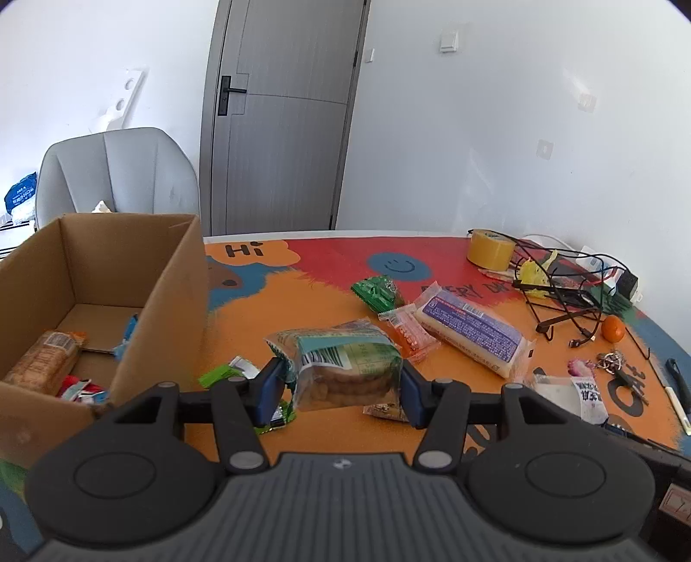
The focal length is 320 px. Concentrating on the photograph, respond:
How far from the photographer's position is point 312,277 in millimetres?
382

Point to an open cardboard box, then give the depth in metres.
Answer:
[172, 277], 0.166 metres

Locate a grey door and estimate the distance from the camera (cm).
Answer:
[285, 117], 158.7 cm

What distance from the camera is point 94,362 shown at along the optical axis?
19.4 cm

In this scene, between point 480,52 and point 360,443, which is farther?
point 480,52

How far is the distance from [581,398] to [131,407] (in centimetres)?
26.8

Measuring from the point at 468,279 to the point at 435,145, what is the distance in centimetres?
87.1

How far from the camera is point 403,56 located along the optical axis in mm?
1184

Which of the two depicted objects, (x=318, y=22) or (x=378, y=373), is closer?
(x=378, y=373)

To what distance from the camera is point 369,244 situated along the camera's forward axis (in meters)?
0.504

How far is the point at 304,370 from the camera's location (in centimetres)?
11.7

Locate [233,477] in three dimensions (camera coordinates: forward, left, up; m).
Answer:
(0.053, 0.021, -0.037)

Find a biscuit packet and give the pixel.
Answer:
(43, 359)

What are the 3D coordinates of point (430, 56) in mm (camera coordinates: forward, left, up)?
(1025, -368, 949)

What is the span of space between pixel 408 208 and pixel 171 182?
3.103 ft

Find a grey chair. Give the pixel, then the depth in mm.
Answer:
[116, 173], 641 mm

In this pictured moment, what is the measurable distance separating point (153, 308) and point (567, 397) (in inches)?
10.68

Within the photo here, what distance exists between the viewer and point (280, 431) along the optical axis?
0.196 m

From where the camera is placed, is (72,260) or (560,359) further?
(560,359)

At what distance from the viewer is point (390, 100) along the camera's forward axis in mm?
1339

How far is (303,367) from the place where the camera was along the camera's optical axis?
0.385 feet
